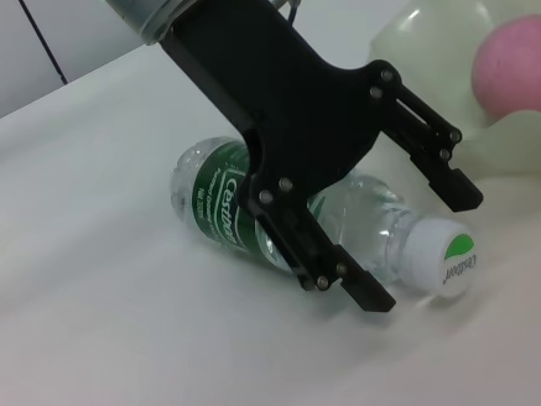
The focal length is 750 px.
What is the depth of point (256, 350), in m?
0.358
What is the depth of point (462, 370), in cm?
30.5
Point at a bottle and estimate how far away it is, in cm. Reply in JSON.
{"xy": [407, 248], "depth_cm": 32.0}
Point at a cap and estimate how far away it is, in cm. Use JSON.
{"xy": [441, 258], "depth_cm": 30.8}
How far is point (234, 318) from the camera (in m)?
0.383
